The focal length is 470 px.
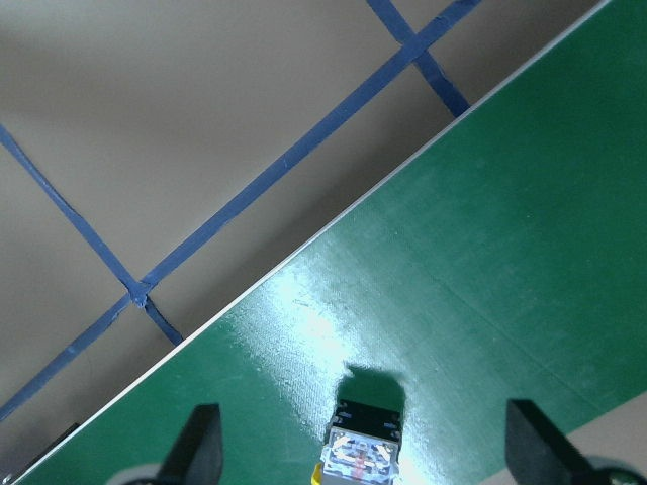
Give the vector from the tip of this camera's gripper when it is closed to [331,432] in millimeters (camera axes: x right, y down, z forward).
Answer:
(-10, 34, 68)

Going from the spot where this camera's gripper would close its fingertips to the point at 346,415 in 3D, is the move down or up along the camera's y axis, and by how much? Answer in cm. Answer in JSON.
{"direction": "down", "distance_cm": 2.8}

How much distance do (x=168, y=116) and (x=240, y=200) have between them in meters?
0.069

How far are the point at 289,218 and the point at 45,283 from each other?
0.194 metres

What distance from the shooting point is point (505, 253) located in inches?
8.23

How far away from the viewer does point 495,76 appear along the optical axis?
25.6cm

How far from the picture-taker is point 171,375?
25.6cm

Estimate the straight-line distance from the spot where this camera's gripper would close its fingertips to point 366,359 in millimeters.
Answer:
74

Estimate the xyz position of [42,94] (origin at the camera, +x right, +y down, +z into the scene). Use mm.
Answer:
(-188, -96, 306)

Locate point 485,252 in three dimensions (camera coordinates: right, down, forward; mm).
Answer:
(71, 6, 211)

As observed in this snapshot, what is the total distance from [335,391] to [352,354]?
2.4 centimetres

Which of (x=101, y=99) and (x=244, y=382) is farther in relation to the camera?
(x=101, y=99)

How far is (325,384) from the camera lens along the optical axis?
0.241m

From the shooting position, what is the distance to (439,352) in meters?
0.225

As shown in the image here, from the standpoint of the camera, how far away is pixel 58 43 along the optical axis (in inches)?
11.64

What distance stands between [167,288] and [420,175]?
0.662 ft

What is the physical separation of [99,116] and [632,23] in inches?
11.55

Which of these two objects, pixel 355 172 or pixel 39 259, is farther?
pixel 39 259

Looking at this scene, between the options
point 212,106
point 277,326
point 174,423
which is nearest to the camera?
point 277,326

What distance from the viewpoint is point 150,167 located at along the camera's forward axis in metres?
0.304

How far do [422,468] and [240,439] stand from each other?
99 millimetres

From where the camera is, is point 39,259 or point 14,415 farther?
point 14,415

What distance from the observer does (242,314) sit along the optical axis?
23.9 centimetres

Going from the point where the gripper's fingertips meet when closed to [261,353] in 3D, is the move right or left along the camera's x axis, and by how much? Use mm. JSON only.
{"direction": "left", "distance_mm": 46}

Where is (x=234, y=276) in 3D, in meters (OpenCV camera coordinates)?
(-0.064, 0.024, 0.312)

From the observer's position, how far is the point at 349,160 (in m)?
0.281

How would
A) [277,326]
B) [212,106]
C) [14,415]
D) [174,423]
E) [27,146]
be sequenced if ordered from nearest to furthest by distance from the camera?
1. [277,326]
2. [174,423]
3. [212,106]
4. [27,146]
5. [14,415]
